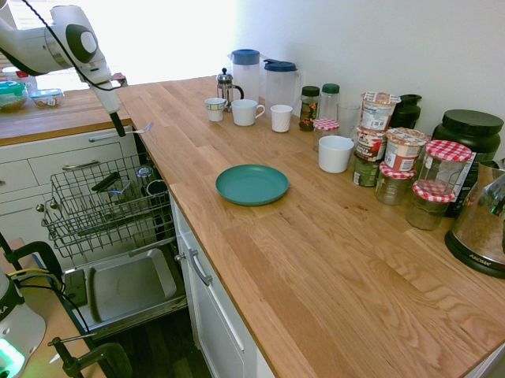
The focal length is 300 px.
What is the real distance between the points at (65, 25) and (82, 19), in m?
0.09
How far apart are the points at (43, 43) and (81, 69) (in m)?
0.12
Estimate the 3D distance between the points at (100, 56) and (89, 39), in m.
0.08
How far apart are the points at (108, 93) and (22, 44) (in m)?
0.20
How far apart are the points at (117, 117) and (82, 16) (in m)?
0.27
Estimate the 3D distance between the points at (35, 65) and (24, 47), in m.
0.04
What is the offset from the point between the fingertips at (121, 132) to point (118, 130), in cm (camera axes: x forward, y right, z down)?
-1.9, -0.2, -0.4
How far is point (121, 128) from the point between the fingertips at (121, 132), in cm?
2.0
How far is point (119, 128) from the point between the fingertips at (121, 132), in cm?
2.2
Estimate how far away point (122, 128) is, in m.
0.94
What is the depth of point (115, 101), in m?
0.82
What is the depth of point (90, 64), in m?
0.80
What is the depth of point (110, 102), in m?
0.81
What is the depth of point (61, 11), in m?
0.72
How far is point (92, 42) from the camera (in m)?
0.75
